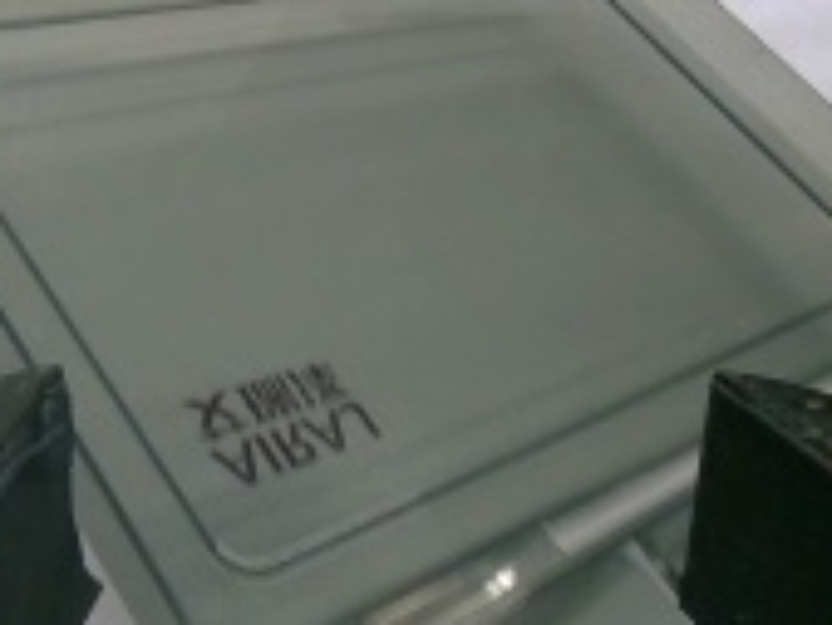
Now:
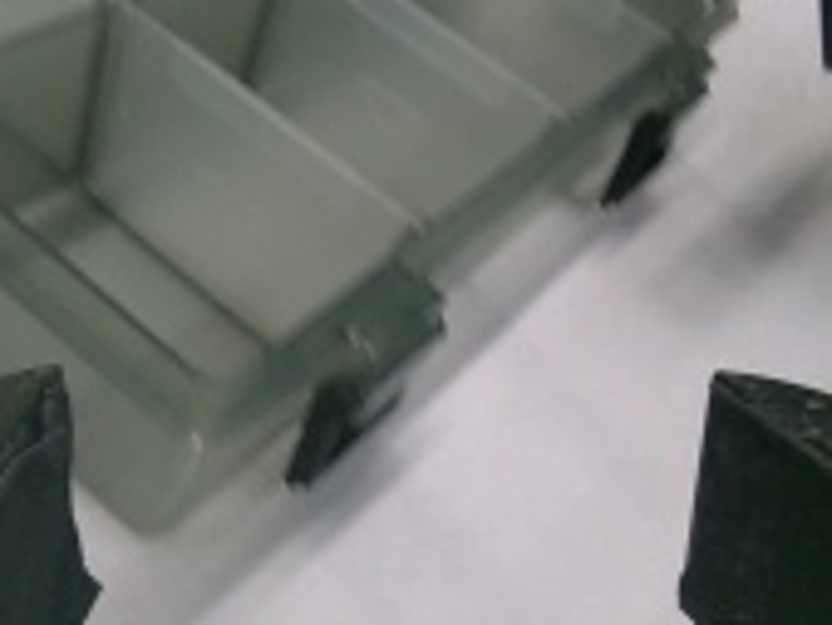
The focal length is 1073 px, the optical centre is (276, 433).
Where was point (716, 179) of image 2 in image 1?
out of view
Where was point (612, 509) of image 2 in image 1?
out of view
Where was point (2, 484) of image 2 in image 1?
on the gripper
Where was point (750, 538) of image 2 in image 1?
on the gripper
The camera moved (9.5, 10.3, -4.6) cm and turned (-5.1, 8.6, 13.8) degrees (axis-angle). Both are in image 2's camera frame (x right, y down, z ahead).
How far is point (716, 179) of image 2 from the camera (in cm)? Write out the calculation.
Match in image 1: out of view, so can't triangulate
Depth by eye ≈ 26.9 cm
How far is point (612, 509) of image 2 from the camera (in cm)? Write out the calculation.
Match in image 1: out of view, so can't triangulate
Depth by eye ≈ 19.5 cm
